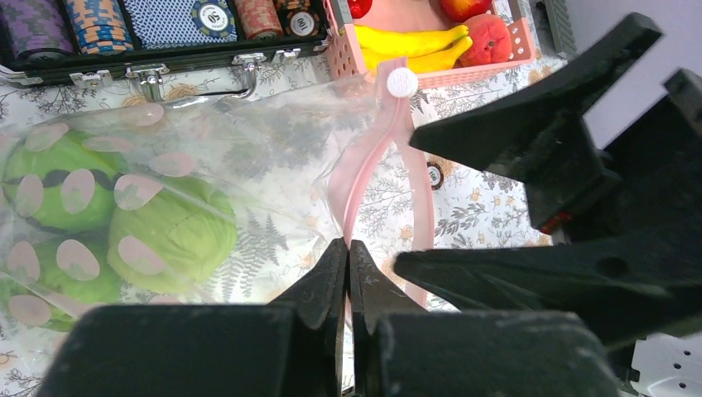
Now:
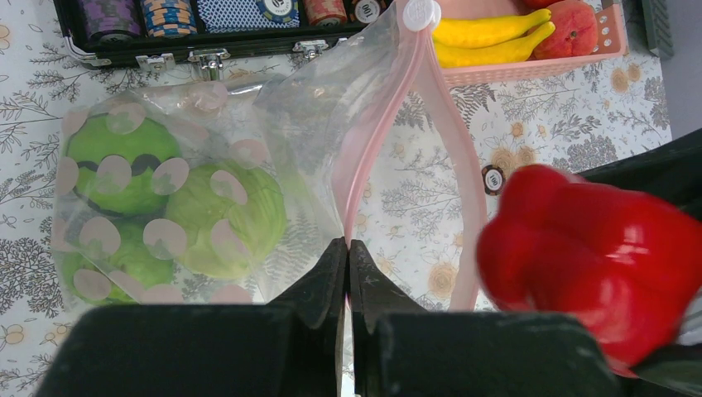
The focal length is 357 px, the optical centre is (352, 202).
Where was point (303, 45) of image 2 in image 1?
[242, 58]
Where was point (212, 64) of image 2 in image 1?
[151, 80]
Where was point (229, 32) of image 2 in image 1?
[167, 48]
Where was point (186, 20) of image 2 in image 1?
[121, 37]
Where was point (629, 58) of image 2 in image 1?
[542, 61]
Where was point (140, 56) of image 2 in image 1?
[74, 74]
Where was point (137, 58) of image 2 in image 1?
[71, 75]
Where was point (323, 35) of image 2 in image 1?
[260, 48]
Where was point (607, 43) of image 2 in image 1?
[520, 51]
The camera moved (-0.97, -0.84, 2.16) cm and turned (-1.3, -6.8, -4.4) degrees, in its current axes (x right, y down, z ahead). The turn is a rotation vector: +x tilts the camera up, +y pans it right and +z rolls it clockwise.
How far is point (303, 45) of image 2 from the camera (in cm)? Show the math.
Match in image 1: (242, 58)
Lens distortion: small
Without the rotation = (242, 58) rotated by (1.3, 6.8, 4.4) degrees = (297, 46)
Disparity in x = 297 - 303 = -6 px, too small to triangulate
Depth: about 34.0 cm
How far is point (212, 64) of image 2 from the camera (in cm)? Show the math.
Match in image 1: (151, 80)
Lens distortion: small
Without the rotation = (151, 80) rotated by (1.3, 6.8, 4.4) degrees = (212, 65)
Disparity in y = 65 - 64 = 1 px, too small to triangulate
Depth: about 31.4 cm
